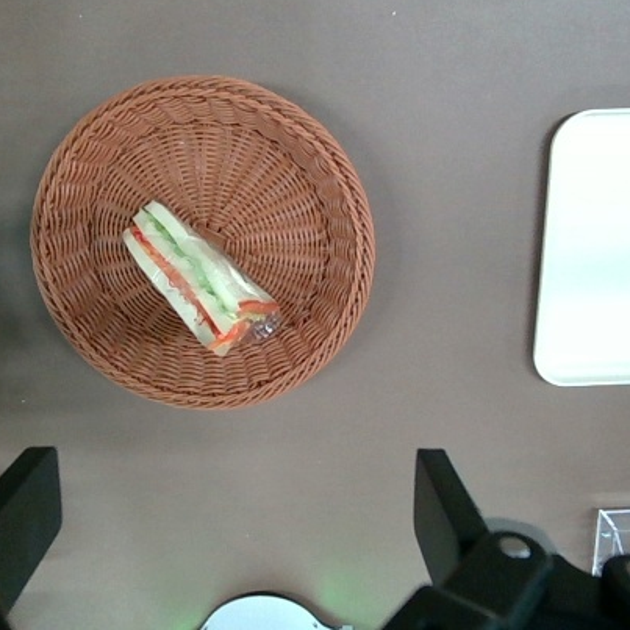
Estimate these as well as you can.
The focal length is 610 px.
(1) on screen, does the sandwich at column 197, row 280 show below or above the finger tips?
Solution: above
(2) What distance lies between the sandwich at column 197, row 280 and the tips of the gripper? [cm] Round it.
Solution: 32
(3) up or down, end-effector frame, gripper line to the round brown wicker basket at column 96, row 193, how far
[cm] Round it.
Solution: up: 5
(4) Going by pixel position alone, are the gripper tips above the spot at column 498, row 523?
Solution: yes
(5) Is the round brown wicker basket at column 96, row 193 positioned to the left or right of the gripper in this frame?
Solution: left
